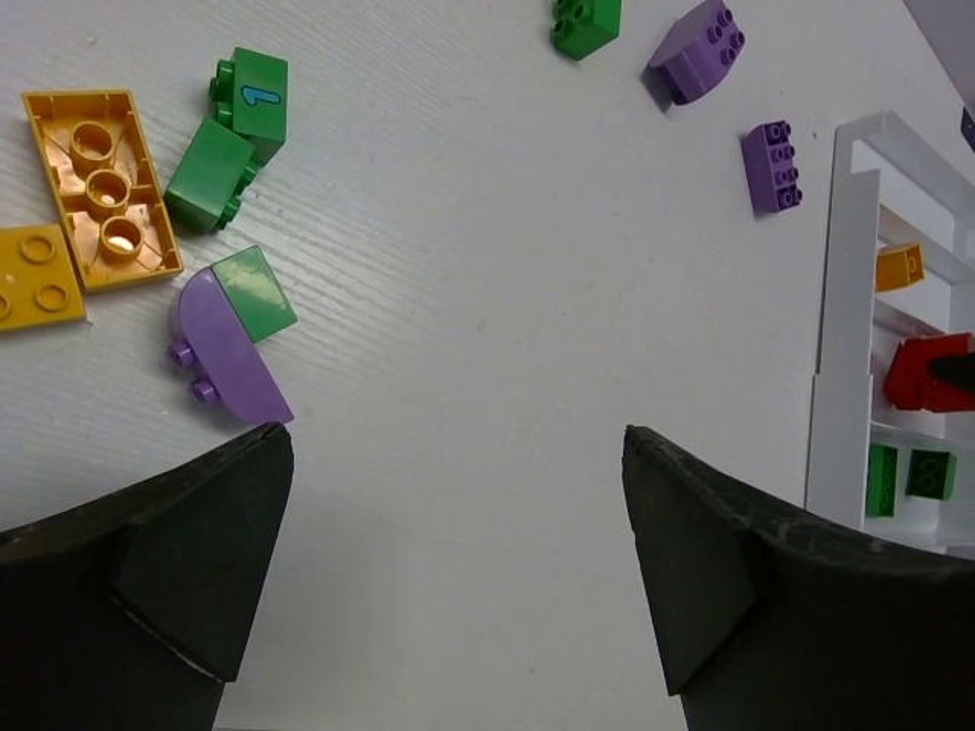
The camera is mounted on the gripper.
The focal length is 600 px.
Working up from the photo's lower edge, would the purple brick at (767, 148) be met sooner than the green brick at (246, 274)? Answer in JSON.

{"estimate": "no"}

If the gripper traveled in a straight line from the camera to each object, which trip would be shorter, the purple brick at (767, 148) or the green brick at (246, 274)? Answer in JSON.

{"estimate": "the green brick"}

To avoid crossing, the arm entering from the image's left edge should take which object, the purple brick at (767, 148) or the green brick at (246, 274)? Answer in JSON.

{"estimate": "the green brick"}

After swapping the positions of the purple brick at (767, 148) and the green brick at (246, 274) in an editor, which side of the green brick at (246, 274) is the purple brick at (767, 148) on, right or left? Answer in JSON.

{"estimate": "left"}

In a re-render with exponential distance fog, which would show weaker contrast, the green brick at (246, 274) or the purple brick at (767, 148)? Answer in JSON.

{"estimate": "the purple brick"}

If objects were handed over in order from the top of the image to the bottom, which of the green brick at (246, 274) or the purple brick at (767, 148) would be handed over last? Answer in JSON.

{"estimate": "the green brick"}

